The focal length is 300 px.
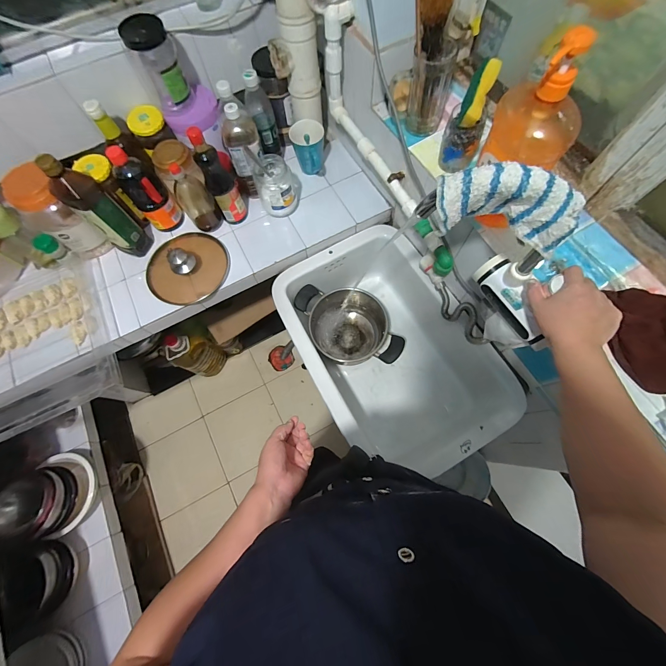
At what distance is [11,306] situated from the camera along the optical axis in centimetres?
74.2

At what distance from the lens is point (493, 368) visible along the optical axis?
0.685 metres

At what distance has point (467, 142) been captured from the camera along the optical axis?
55.0cm

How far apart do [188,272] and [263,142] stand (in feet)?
1.315

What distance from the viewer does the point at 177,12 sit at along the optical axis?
0.669m

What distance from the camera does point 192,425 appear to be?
1327 millimetres

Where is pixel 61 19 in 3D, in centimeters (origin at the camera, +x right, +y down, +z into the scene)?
(-55.9, -64.5, 62.7)

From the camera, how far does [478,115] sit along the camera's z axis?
19.50 inches

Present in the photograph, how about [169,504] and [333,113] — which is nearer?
[333,113]

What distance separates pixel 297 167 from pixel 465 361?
713 mm

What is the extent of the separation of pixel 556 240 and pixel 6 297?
3.832 ft

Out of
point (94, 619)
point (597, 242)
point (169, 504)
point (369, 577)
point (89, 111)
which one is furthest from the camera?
point (169, 504)

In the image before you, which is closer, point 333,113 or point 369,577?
point 369,577

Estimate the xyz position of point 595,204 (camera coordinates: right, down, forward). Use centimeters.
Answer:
(44.4, -21.8, 51.5)

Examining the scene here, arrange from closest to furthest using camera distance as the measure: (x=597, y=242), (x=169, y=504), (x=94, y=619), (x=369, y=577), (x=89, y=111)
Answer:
(x=369, y=577), (x=597, y=242), (x=89, y=111), (x=94, y=619), (x=169, y=504)

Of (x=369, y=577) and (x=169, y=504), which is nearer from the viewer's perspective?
(x=369, y=577)

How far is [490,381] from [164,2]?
1.105m

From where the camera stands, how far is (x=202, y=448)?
1310 mm

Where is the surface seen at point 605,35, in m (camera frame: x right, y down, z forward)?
(0.547, -0.598, 0.611)

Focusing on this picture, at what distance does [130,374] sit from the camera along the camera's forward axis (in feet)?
4.023

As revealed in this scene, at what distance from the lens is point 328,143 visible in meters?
0.910

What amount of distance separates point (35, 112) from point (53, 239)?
26.0cm

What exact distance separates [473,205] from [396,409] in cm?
60.1
